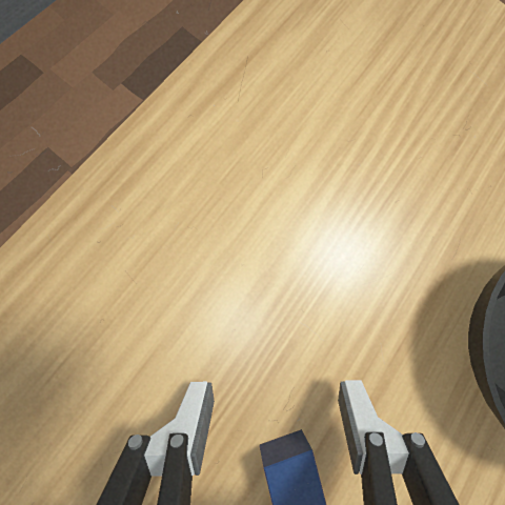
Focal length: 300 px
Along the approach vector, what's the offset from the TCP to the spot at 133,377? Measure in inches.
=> 0.2 inches
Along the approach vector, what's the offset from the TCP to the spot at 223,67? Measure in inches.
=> 4.2 inches
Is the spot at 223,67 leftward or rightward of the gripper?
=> Left
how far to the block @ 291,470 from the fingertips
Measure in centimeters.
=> 3.1 centimeters
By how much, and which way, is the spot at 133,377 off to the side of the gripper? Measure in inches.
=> 2.6 inches to the left
